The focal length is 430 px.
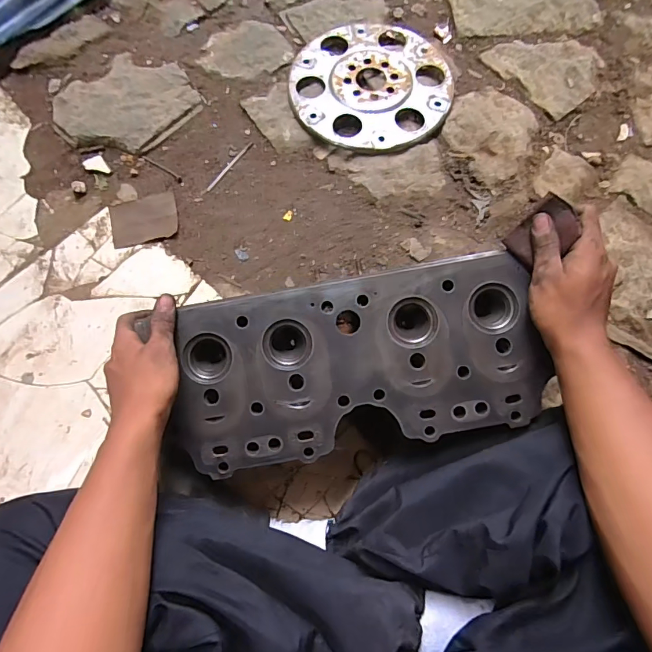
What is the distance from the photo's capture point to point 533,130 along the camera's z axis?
26.83 inches

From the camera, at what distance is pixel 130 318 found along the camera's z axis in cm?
44.6

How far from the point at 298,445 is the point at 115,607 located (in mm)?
202

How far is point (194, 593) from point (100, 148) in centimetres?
64.6

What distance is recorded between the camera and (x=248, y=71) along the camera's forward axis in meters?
0.72

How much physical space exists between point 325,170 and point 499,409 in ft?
1.44

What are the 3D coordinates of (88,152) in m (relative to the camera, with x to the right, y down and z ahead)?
(-0.372, -0.272, 0.677)

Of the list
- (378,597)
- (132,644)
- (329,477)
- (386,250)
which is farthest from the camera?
(386,250)

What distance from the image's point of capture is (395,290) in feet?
1.43

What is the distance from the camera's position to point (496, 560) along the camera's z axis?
0.35 meters

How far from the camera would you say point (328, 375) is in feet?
1.44

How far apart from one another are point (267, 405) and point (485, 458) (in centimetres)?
21.3

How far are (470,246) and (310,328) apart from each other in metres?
0.32

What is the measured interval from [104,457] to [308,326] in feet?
0.69

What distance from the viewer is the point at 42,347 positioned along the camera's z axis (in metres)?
0.59

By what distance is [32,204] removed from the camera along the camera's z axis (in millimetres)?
651

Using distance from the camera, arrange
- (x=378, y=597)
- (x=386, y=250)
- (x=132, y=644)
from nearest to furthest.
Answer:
1. (x=132, y=644)
2. (x=378, y=597)
3. (x=386, y=250)

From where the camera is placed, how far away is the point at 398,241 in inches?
24.79

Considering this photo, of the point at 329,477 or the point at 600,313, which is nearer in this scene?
the point at 600,313

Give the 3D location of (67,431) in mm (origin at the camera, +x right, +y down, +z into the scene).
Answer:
(-332, 135, 555)

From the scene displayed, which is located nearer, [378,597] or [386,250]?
[378,597]

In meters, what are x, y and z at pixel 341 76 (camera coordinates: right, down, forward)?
(0.026, -0.400, 0.693)

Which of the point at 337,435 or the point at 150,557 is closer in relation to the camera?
the point at 150,557
